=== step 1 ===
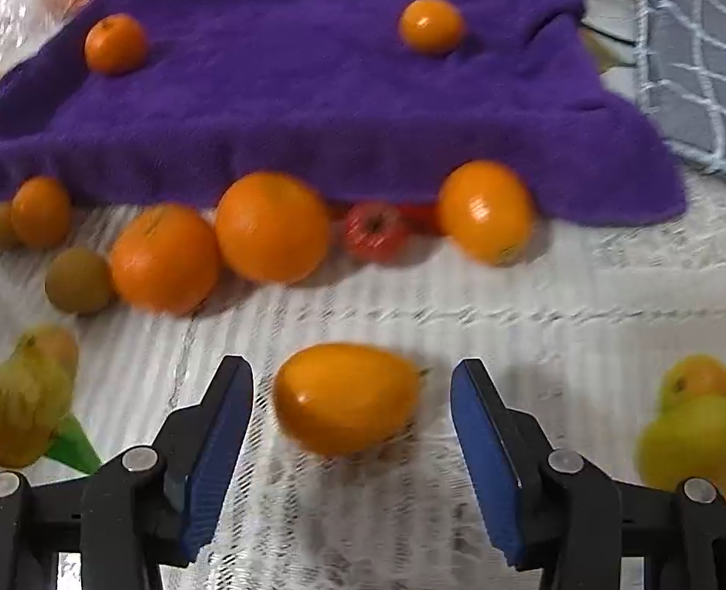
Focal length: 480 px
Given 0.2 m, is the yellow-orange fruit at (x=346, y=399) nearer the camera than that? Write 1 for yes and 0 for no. 1
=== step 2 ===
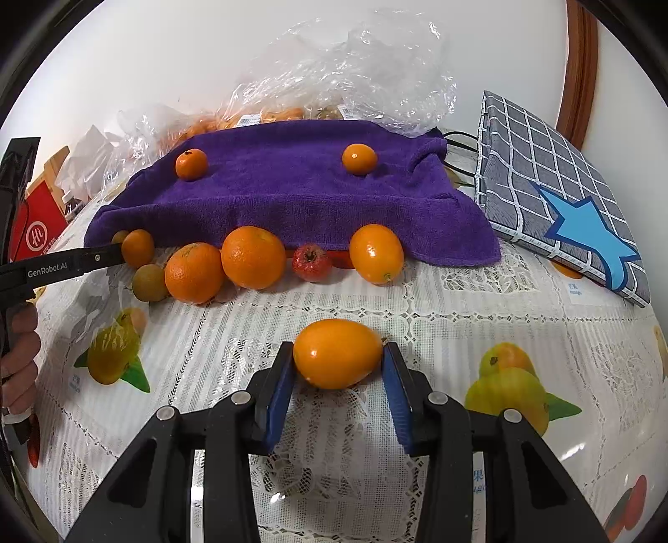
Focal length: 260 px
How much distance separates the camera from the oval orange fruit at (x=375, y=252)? About 0.143 m.
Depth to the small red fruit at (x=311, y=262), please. That's 0.147 m.
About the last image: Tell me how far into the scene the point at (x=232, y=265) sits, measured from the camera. Approximately 0.137 m.
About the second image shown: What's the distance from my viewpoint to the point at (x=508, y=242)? Maybe 0.180 m.
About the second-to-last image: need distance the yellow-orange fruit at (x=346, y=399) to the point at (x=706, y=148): About 0.190 m, straight-line.
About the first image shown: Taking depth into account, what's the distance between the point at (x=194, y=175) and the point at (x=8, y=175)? Looks like 0.114 m.
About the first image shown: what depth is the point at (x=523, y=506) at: It's about 0.070 m away.
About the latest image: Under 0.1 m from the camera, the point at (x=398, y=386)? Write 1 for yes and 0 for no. 1
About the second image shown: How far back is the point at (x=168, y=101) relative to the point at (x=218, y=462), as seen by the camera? The gap is 0.350 m.
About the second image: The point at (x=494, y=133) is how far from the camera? I'd estimate 0.230 m.
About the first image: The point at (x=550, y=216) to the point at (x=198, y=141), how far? My estimate is 0.140 m.
